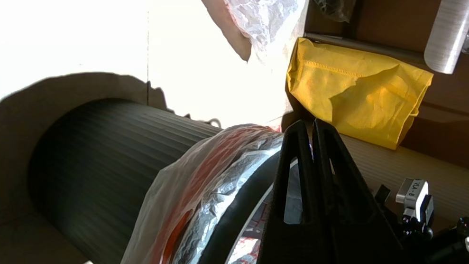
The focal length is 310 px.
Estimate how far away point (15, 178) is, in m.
0.358
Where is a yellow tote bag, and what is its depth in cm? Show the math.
Position in the image: (358, 92)
Endpoints: (288, 68), (417, 113)
Apparent span = √((417 - 288)² + (113 - 68)²) = 137 px
Physical span ≈ 34.3 cm
Depth = focal length · physical span / apparent span = 310 · 34.3 / 137 = 77.6 cm
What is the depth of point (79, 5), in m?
0.345
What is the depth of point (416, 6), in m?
0.825
